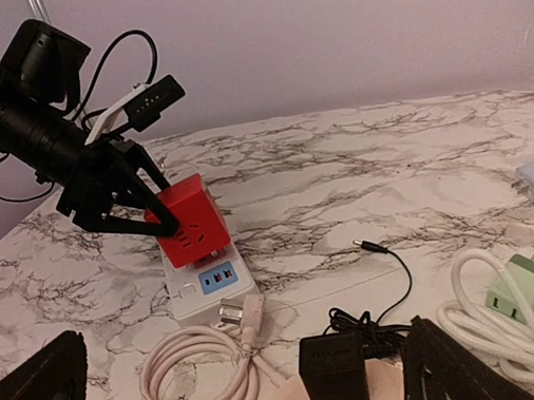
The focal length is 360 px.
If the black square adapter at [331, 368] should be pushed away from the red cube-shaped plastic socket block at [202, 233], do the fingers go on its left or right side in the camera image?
left
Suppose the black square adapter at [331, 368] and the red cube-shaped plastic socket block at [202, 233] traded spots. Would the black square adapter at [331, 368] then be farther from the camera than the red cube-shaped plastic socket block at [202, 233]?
yes
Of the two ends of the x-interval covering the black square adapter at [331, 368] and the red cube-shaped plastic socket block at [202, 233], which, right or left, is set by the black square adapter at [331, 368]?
right
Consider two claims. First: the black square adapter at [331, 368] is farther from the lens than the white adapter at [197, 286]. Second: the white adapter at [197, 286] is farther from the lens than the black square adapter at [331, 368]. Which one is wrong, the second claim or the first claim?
the first claim
